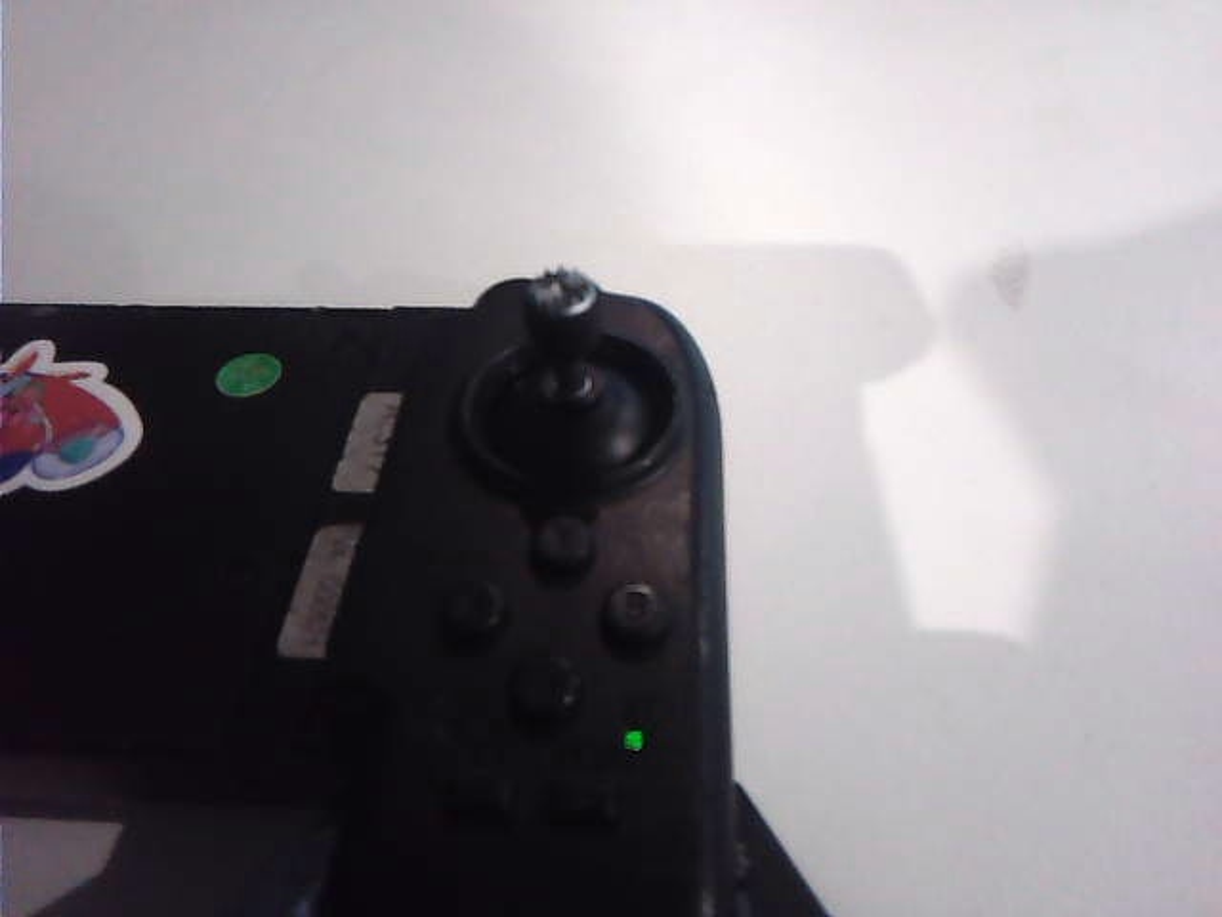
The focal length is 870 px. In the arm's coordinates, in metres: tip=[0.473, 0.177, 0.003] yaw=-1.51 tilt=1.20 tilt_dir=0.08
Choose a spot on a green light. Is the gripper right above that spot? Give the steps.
Green light: at (631, 740)
Where the gripper would land: (540, 793)
Error right in the image ~ 0.010 m
Error up in the image ~ 0.003 m
Image right, in the arm's axes = (cos(yaw), sin(yaw)) = (cos(-1.51), sin(-1.51)) = (0.061, -0.998)
Image up, in the arm's axes = (-sin(yaw), cos(yaw)) = (0.998, 0.061)
Move = error right * image right + error up * image up = 0.010 * (0.061, -0.998) + 0.003 * (0.998, 0.061) = (0.004, -0.010) m
New position = tip + move = (0.473, 0.177) + (0.004, -0.010) = (0.477, 0.167) m
Length of the move = sqrt(0.004**2 + (-0.010)**2) = 0.011 m
Lined up (within 0.02 m)? 0.011 < 0.02, so yes
